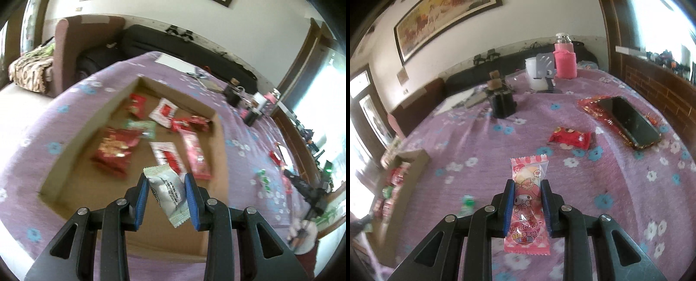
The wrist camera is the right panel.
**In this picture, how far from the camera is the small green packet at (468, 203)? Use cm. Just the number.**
16.5

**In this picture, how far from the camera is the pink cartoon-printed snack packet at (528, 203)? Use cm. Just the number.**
10.7

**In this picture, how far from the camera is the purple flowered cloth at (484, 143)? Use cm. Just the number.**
25.5

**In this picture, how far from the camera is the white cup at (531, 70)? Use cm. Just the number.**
34.6

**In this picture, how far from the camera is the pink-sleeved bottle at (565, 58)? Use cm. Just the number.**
37.2

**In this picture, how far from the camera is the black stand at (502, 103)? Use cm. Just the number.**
28.8

